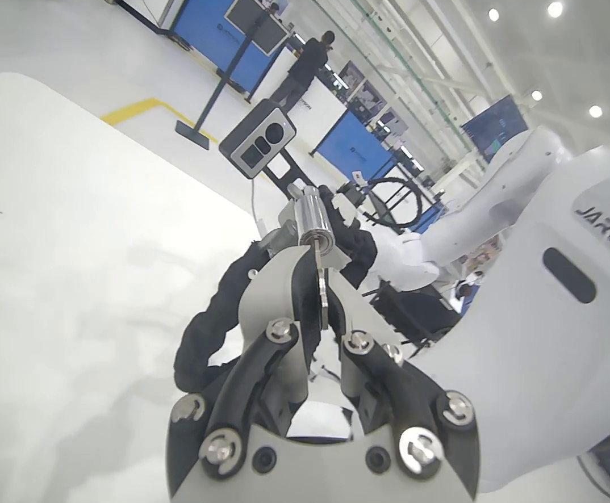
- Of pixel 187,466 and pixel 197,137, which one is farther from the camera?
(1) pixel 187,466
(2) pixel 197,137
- (2)
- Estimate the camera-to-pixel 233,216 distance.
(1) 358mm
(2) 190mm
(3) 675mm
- (3)
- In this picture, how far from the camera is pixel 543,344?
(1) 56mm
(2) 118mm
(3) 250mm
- (3)
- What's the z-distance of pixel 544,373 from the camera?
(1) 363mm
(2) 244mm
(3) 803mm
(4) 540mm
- (2)
